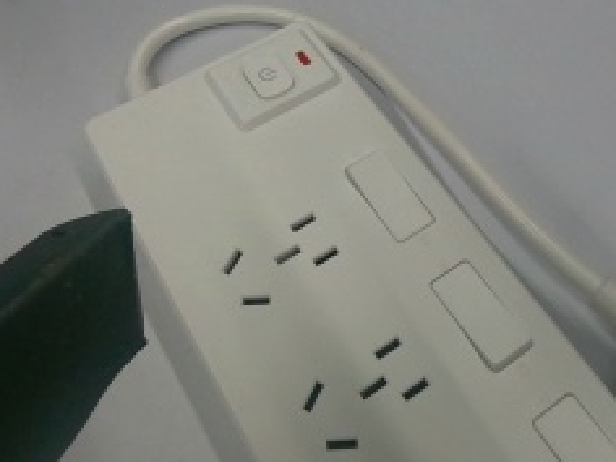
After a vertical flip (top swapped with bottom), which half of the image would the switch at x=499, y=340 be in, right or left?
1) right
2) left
1
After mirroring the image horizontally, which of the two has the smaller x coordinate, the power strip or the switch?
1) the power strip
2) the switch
2
